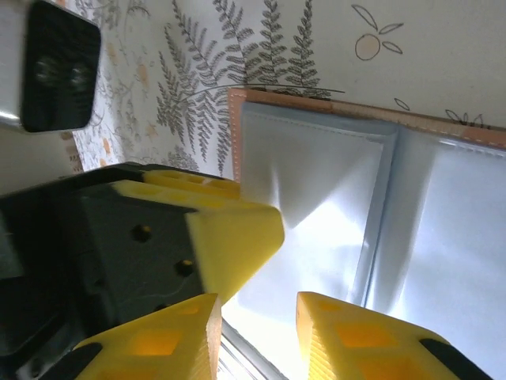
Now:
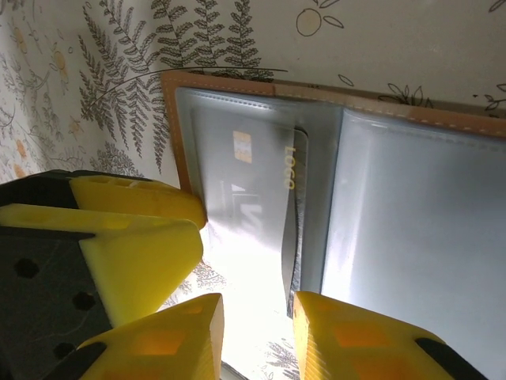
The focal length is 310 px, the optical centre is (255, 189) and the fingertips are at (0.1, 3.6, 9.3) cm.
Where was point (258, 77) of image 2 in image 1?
[316, 96]
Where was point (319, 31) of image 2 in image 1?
[377, 55]
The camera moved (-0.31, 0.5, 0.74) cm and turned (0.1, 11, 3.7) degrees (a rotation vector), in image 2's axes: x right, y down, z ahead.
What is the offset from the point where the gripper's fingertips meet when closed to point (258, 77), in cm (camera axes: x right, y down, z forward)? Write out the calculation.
In image 1: (316, 96)
Lens distortion: small
Corrected for the turn = (316, 96) rotated by (-0.1, -11, -3.7) degrees = (250, 96)
Parallax in y = 96 - 77 = 19 px
Pixels from centre = 96 - 189 = -93 px
Depth = (focal length × move down - pixels from centre × move ahead) / parallax = (310 × 0.5 - (-93) × 0.74) / 19 = (155 - (-68.82)) / 19 = 223.82 / 19 = 11.8 cm
Right of the camera = (x - centre x) × depth / focal length = (258 - 255) × 11.8 / 310 = 0.1 cm
Down from the camera = (y - centre y) × depth / focal length = (77 - 189) × 11.8 / 310 = -4.3 cm
Offset = (right, down, depth) - fingertips = (0.1, -4.3, 11.8) - (0.1, 3.6, 9.3) = (0.0, -7.9, 2.5) cm
If I closed now, would that point be between the fingertips? no
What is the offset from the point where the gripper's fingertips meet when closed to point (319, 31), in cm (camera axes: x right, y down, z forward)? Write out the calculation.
In image 1: (377, 55)
Lens distortion: small
Corrected for the turn = (377, 55) rotated by (-0.1, -11, -3.7) degrees = (304, 57)
Parallax in y = 57 - 31 = 26 px
Pixels from centre = 57 - 189 = -132 px
Depth = (focal length × move down - pixels from centre × move ahead) / parallax = (310 × 0.5 - (-132) × 0.74) / 26 = (155 - (-97.68)) / 26 = 252.68 / 26 = 9.7 cm
Right of the camera = (x - centre x) × depth / focal length = (319 - 255) × 9.7 / 310 = 2.0 cm
Down from the camera = (y - centre y) × depth / focal length = (31 - 189) × 9.7 / 310 = -4.9 cm
Offset = (right, down, depth) - fingertips = (2.0, -4.9, 9.7) - (0.1, 3.6, 9.3) = (1.9, -8.5, 0.4) cm
If I closed now, would that point be between the fingertips? no
